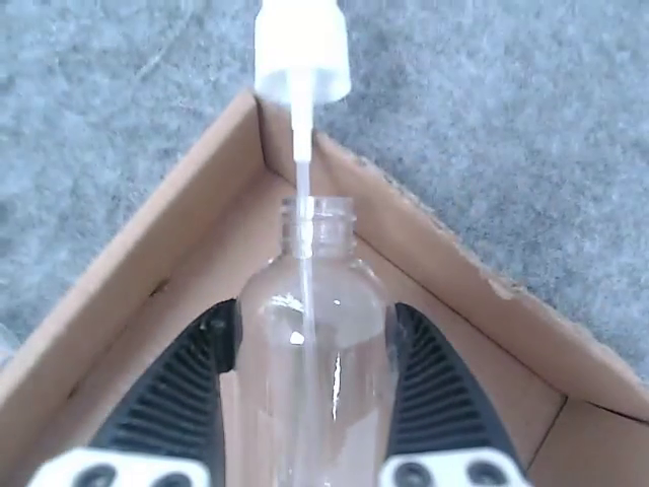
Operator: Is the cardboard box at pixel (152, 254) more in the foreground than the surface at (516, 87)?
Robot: yes
